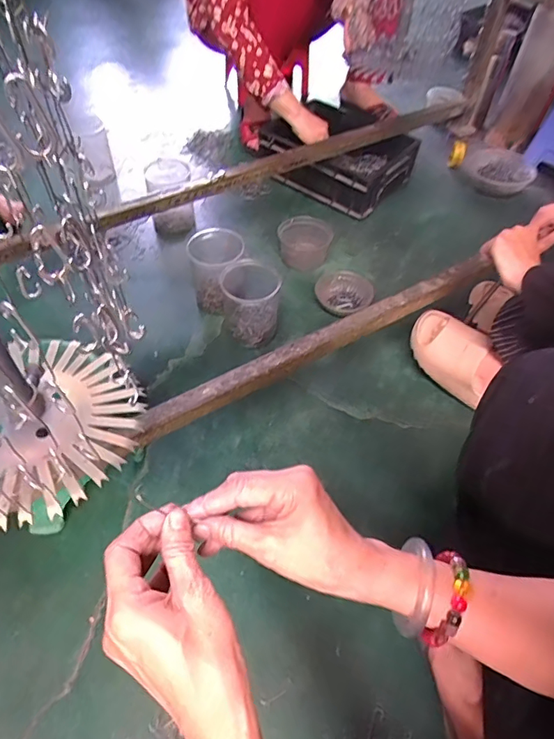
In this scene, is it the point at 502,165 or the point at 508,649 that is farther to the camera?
the point at 502,165

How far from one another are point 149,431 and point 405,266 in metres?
0.739

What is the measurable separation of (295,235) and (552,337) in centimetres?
60.8

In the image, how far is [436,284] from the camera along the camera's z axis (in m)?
0.798

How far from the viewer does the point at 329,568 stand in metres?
0.302

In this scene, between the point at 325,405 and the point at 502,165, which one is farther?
the point at 502,165

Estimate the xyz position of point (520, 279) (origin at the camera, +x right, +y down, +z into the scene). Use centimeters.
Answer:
(32.0, -11.8, 63.2)

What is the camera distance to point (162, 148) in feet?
4.428

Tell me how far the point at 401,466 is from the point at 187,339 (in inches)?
17.93

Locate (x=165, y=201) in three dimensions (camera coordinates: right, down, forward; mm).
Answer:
(-219, -329, 942)

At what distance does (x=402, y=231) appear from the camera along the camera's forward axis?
1143 millimetres

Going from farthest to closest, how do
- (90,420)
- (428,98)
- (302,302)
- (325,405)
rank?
1. (428,98)
2. (302,302)
3. (325,405)
4. (90,420)

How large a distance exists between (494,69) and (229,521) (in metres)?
1.471

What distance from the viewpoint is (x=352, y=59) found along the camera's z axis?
104.9 centimetres

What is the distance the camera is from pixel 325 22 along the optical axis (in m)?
1.270

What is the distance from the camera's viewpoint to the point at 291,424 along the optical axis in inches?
32.41

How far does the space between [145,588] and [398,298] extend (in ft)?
2.013

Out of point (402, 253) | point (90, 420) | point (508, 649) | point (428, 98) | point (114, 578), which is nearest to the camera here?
point (114, 578)

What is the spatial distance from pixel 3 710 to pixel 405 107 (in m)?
1.641

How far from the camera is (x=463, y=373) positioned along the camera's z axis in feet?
2.639

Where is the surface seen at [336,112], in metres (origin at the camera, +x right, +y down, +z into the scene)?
(0.166, -0.711, 1.329)

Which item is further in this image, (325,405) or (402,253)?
(402,253)

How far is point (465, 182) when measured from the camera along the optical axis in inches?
51.06
